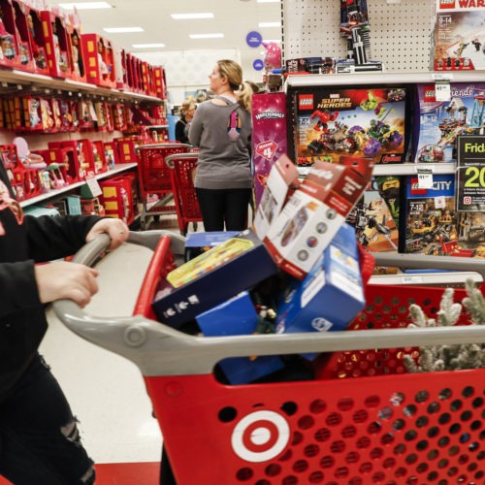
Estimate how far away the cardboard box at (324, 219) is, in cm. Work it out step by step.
Opposite edges: (366, 159), (286, 272)
Physical span: about 21.4 cm
Span in the image = sqrt((366 - 286)^2 + (272 - 159)^2) = 138 px
Focal length: about 500 px
Depth = focal length * physical span / span in the image = 500 * 21.4 / 138 = 77.5 cm
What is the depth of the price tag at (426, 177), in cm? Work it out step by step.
Opposite edges: (425, 169), (425, 189)
Physical span: about 8.7 cm
Span in the image = 189 - 169 = 20 px
Depth = focal length * physical span / span in the image = 500 * 8.7 / 20 = 217.5 cm
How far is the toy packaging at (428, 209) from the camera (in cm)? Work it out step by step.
Opposite edges: (434, 174), (434, 253)
Physical span: about 35.7 cm
Span in the image = 253 - 174 = 79 px
Depth = focal length * physical span / span in the image = 500 * 35.7 / 79 = 225.9 cm
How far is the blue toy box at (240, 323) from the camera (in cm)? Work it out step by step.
Opposite edges: (222, 303), (260, 379)
Physical span: about 13.5 cm
Span in the image = sqrt((260 - 222)^2 + (379 - 303)^2) = 85 px
Depth = focal length * physical span / span in the image = 500 * 13.5 / 85 = 79.4 cm
